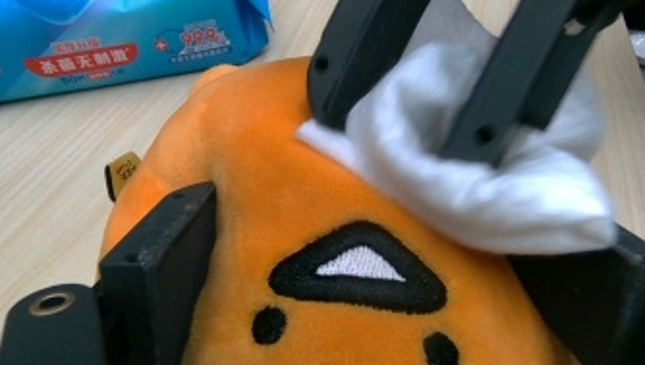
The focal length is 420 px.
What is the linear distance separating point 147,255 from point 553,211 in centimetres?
6.1

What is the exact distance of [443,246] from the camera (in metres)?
0.07

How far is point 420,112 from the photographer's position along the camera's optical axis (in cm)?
7.2

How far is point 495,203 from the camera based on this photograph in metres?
0.06

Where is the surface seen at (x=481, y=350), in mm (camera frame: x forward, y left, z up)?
(76, -29, -31)

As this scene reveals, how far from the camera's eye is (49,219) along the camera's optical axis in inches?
7.77

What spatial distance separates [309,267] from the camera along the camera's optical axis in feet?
0.27

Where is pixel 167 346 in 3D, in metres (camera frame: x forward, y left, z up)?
(0.069, 0.025, -0.027)

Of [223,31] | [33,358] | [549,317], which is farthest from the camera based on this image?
[223,31]

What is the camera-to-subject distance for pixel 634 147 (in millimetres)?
212

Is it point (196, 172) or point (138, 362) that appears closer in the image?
point (138, 362)

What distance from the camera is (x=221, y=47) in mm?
259

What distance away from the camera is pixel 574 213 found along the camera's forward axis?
0.06 metres

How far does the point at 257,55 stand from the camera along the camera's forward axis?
283 mm

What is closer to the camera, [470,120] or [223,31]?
[470,120]

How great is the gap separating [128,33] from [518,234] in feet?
0.79

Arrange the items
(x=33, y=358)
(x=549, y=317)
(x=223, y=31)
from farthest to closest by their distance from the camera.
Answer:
(x=223, y=31) > (x=549, y=317) > (x=33, y=358)

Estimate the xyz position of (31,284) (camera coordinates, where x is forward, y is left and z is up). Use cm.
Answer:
(17.4, 12.1, -4.2)

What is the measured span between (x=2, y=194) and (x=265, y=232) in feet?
0.63

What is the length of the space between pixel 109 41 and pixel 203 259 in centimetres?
20.8

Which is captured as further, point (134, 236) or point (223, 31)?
point (223, 31)

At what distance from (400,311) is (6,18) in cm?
25.6

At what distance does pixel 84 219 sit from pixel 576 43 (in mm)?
203
